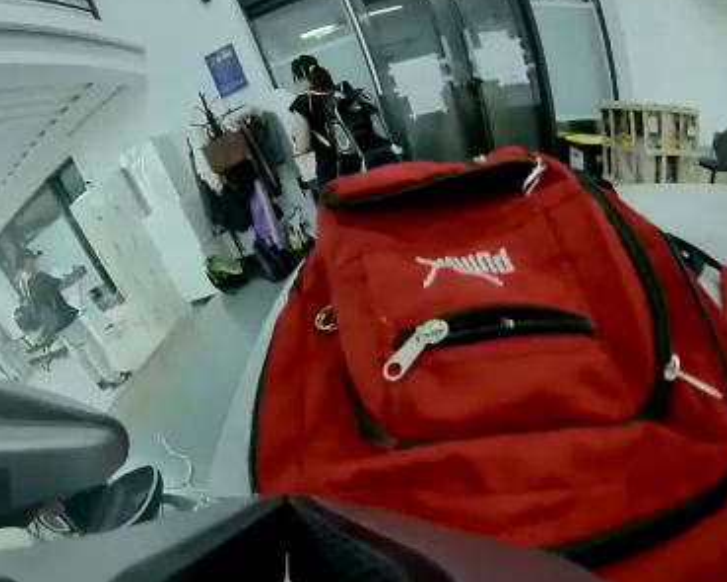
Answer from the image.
1. Locate any bag with one point. Answer in JSON.
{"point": [513, 379]}
